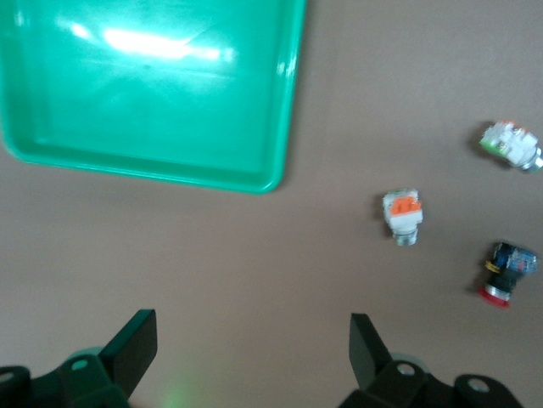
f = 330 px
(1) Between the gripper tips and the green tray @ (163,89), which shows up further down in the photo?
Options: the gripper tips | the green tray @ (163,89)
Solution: the gripper tips
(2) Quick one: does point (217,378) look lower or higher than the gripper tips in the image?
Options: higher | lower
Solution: lower
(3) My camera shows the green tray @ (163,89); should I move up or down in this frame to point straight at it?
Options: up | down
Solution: up
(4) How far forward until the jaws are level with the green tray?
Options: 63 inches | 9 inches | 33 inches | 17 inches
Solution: 9 inches
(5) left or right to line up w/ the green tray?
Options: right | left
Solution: left
